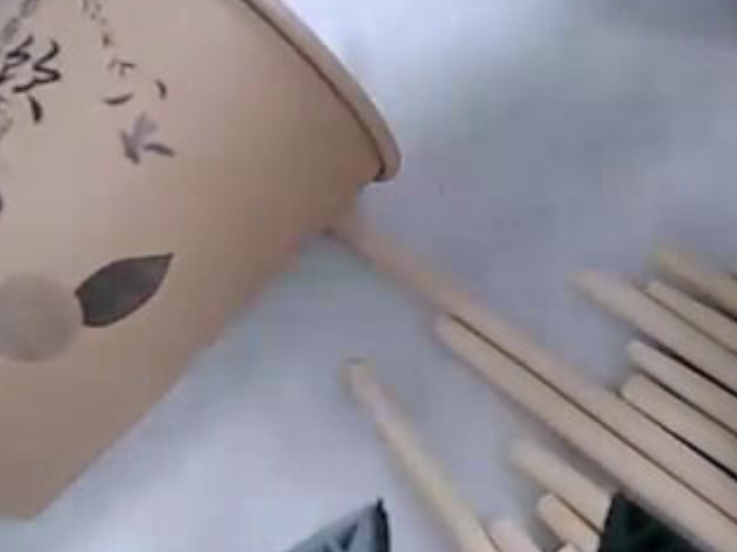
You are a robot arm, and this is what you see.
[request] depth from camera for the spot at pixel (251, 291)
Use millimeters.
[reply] 160 mm
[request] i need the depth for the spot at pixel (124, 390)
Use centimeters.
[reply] 15.2 cm
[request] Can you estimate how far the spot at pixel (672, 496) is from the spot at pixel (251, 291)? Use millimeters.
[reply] 69 mm
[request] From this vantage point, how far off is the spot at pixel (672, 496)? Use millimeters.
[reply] 154 mm
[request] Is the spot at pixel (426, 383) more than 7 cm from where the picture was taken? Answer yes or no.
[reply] Yes
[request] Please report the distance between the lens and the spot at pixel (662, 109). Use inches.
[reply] 7.3 in
